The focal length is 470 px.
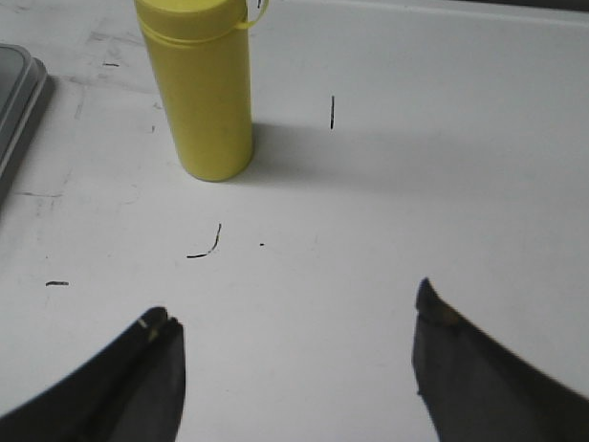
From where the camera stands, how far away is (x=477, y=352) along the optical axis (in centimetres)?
8.6

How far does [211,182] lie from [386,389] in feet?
0.66

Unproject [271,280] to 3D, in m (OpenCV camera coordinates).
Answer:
(-0.017, 0.044, 0.346)

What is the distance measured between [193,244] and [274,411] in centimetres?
13.2

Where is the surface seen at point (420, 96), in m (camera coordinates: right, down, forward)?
(0.116, -0.115, 0.435)

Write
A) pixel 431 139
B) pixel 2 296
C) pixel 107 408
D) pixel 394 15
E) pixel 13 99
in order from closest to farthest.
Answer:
pixel 107 408 < pixel 2 296 < pixel 13 99 < pixel 431 139 < pixel 394 15

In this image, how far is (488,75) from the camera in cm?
45.1

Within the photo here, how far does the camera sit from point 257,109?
418 mm

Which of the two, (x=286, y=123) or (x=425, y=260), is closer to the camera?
(x=425, y=260)

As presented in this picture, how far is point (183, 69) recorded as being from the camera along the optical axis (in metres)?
0.27

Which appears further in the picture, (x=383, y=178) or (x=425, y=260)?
(x=383, y=178)

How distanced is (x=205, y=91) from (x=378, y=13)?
277mm

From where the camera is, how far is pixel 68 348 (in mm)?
316

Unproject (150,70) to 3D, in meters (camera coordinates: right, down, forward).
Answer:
(-0.133, -0.139, 0.432)

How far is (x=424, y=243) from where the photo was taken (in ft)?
1.20

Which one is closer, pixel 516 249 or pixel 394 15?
pixel 516 249

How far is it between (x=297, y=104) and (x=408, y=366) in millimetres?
239

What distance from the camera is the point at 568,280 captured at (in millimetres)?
356

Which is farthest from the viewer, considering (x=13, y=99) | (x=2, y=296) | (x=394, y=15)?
(x=394, y=15)

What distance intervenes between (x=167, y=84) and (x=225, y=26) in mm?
56

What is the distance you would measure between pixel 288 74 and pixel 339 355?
0.26 m

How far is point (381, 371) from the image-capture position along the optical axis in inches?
12.58

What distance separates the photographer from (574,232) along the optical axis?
0.38m
